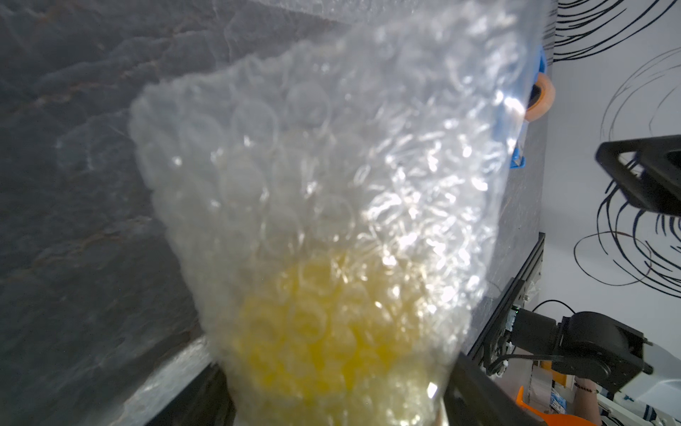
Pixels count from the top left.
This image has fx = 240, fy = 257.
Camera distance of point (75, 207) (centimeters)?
7.4 centimeters
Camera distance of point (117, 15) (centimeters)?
7.5 centimeters
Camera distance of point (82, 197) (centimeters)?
7.5 centimeters
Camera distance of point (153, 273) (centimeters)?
9.0 centimeters
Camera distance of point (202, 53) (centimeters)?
9.1 centimeters
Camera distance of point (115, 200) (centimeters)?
8.0 centimeters
